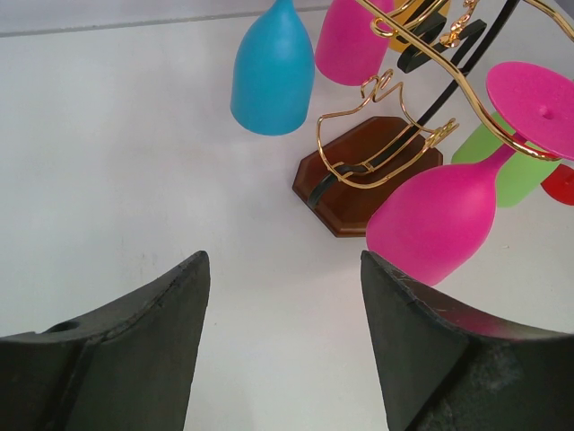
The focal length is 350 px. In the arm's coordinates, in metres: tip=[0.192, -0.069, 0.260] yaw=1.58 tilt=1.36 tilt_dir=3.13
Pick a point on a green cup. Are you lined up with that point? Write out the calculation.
Green cup: at (523, 172)
Spot straight below the gripper: (267, 344)
Gap right in the image ≈ 0.225 m
Gap up in the image ≈ 0.128 m
Image right, in the arm's axes = (cos(yaw), sin(yaw)) = (cos(1.58), sin(1.58)) = (-0.009, 1.000)
Image up, in the arm's axes = (-sin(yaw), cos(yaw)) = (-1.000, -0.009)
Move = gap right × image right + gap up × image up = 0.225 × (-0.009, 1.000) + 0.128 × (-1.000, -0.009) = (-0.130, 0.224) m
Goal = tip + move = (0.192, -0.069) + (-0.130, 0.224) = (0.062, 0.155) m
Length of the move = √((-0.130)² + 0.224²) = 0.259 m
Lined up (within 0.02 m)? 0.259 ≥ 0.02, so no
